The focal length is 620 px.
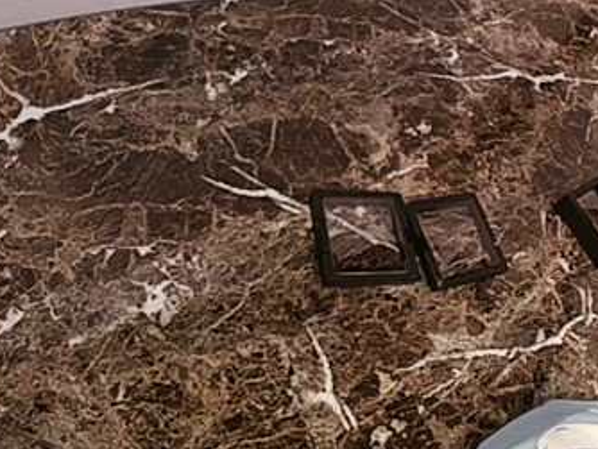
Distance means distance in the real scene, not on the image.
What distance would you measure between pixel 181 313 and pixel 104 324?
0.047 meters

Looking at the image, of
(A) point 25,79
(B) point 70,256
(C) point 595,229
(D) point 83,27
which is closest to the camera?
(B) point 70,256

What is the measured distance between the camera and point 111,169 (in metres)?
0.399

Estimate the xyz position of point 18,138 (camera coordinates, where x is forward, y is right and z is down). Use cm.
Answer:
(38.8, -19.2, -5.7)

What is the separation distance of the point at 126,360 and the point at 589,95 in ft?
1.752

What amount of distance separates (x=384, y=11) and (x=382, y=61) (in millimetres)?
69

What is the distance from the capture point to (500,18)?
2.020 ft

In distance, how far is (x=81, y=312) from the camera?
349 millimetres

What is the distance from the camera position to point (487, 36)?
0.592 meters

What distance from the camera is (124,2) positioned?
1.539 ft

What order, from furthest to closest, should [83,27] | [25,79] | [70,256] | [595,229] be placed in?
1. [595,229]
2. [83,27]
3. [25,79]
4. [70,256]

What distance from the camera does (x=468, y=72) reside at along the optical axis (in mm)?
554

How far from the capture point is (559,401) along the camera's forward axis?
402mm

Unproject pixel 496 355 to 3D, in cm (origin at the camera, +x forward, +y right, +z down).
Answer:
(41.8, 14.0, 9.4)

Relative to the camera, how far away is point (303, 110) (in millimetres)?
471

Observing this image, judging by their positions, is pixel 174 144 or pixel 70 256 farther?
pixel 174 144

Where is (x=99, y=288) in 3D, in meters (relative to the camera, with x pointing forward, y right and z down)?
(0.359, -0.121, 0.040)

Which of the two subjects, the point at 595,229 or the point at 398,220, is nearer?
the point at 398,220

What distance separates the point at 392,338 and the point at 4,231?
0.853 feet

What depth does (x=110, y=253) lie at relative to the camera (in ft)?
1.221

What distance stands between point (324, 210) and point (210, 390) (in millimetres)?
152

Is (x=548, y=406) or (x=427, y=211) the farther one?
(x=427, y=211)

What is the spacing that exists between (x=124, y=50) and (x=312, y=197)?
0.605ft
